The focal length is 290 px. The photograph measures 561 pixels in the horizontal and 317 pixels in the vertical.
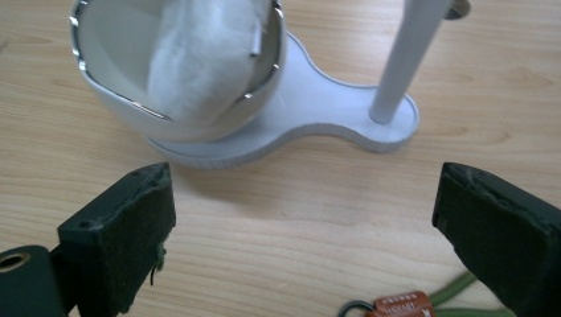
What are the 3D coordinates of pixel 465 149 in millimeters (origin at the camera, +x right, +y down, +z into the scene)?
(149, -7, 230)

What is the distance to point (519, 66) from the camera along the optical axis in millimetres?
267

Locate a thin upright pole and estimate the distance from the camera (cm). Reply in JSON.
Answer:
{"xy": [410, 53], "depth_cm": 17.1}

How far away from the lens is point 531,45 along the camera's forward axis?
27.8 cm

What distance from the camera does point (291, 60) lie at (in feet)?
0.877

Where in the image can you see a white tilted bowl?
(131, 99)

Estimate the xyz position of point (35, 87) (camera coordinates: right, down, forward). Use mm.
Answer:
(-246, -71, 287)

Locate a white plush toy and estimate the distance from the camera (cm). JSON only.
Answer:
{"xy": [199, 60], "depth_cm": 12.9}

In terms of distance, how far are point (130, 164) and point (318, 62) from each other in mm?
195

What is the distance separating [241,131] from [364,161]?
4.00 inches

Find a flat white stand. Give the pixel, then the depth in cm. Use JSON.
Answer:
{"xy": [318, 124], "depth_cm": 23.5}

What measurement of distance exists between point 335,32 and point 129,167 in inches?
9.41

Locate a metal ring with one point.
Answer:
(344, 309)

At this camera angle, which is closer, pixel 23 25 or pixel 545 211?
pixel 545 211

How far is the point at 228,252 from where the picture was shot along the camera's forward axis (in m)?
0.203

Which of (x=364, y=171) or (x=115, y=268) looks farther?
(x=364, y=171)

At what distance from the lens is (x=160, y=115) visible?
0.163m

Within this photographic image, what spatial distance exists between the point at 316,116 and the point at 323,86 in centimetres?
3.3

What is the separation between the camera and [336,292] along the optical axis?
18.8 centimetres

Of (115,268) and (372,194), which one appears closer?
(115,268)

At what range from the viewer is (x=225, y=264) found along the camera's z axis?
7.84 inches

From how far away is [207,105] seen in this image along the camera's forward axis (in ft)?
0.464
